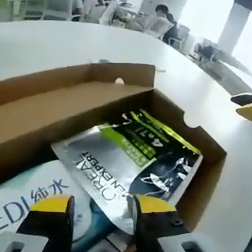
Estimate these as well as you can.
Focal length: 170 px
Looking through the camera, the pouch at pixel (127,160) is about 0.170 meters away.
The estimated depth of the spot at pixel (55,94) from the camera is 0.254 meters.
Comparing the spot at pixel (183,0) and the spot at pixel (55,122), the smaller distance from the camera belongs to the spot at pixel (55,122).
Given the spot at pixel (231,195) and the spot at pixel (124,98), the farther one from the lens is the spot at pixel (231,195).
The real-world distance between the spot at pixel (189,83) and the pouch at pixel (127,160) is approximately 0.533 meters.
